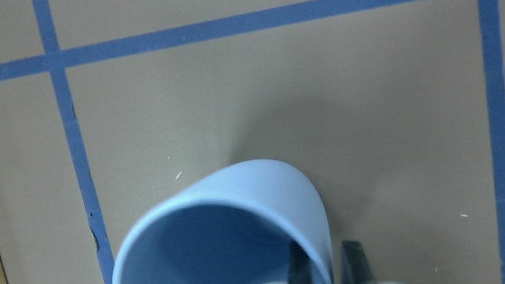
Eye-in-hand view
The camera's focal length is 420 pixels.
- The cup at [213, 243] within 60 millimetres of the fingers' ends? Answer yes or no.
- No
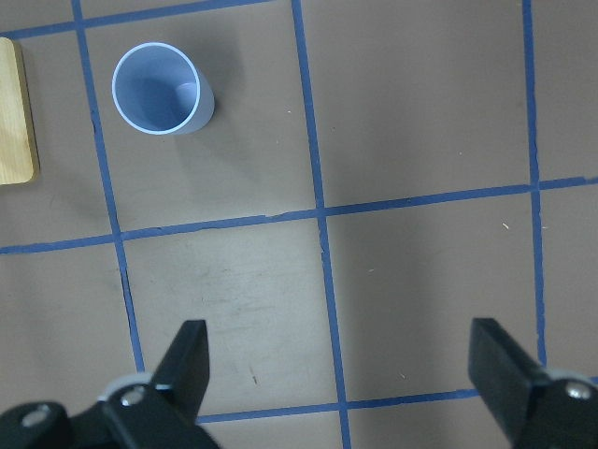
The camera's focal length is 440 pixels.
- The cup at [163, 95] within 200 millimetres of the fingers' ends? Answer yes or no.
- No
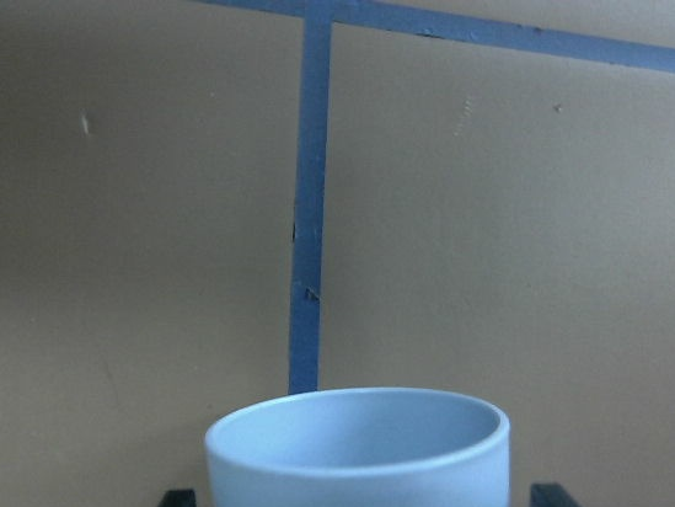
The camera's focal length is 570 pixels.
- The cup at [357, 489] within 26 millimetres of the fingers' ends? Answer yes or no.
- No
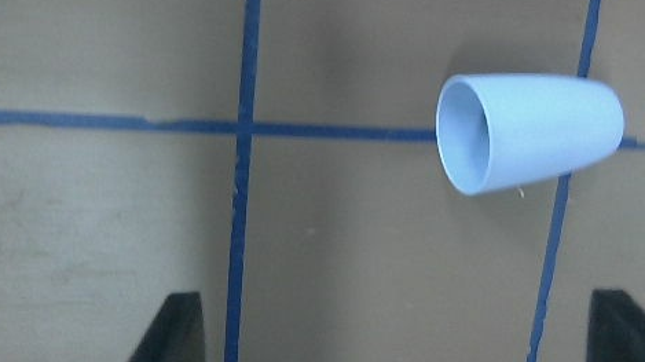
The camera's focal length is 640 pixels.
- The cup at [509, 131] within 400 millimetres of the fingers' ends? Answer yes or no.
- Yes
